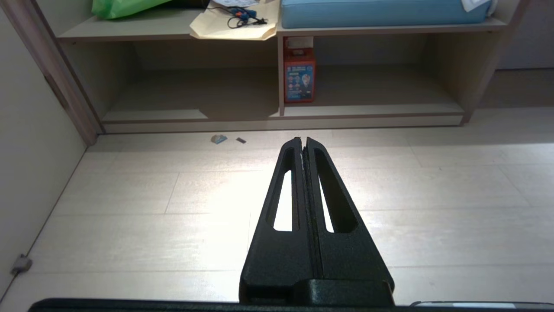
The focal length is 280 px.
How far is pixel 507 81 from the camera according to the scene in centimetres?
152.1

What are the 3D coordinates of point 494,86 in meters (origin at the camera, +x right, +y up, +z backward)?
(1.138, 0.377, -1.480)

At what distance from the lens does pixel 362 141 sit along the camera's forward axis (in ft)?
3.875

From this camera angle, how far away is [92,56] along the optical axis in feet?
3.769

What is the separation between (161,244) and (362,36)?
4.292ft

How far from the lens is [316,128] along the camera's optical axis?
1234mm

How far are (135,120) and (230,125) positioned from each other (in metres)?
0.406

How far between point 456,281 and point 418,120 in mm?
692

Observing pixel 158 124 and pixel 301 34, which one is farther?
pixel 158 124

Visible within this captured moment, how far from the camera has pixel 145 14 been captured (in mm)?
1137

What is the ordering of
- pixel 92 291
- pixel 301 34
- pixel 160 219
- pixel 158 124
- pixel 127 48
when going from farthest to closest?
pixel 127 48 → pixel 158 124 → pixel 301 34 → pixel 160 219 → pixel 92 291

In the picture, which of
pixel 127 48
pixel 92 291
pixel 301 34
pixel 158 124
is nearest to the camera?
pixel 92 291

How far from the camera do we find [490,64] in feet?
3.476

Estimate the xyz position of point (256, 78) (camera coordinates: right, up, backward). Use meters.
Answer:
(-0.115, 0.410, -1.441)

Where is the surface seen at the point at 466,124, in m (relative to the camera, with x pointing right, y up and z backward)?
(0.835, 0.150, -1.251)

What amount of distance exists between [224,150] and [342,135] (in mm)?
499

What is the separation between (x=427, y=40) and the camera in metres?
1.450

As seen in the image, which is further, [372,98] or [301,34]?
[372,98]

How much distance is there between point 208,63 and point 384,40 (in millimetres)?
939

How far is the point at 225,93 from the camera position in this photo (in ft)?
4.407

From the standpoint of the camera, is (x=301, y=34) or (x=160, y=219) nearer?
(x=160, y=219)

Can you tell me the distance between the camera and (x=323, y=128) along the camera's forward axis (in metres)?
1.239

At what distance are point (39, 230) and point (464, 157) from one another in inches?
59.74
